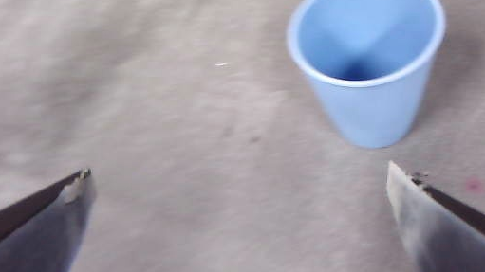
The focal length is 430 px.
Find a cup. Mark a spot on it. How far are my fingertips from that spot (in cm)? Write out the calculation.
Where the fingertips would meet: at (245, 180), depth ~ 13.4 cm
Cup: at (366, 57), depth ~ 31.7 cm
Ahead = object depth - fingertip depth = 31.7 - 13.4 = 18.3 cm
Right of the fingertips ~ 9.0 cm
Down from the fingertips ~ -5.6 cm
Total distance = sqrt(ahead**2 + right**2 + down**2) = sqrt(18.3**2 + 9.0**2 + (-5.6)**2) = 21.1 cm
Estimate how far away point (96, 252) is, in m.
0.334
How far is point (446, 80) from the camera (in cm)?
32.6
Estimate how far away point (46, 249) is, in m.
0.101
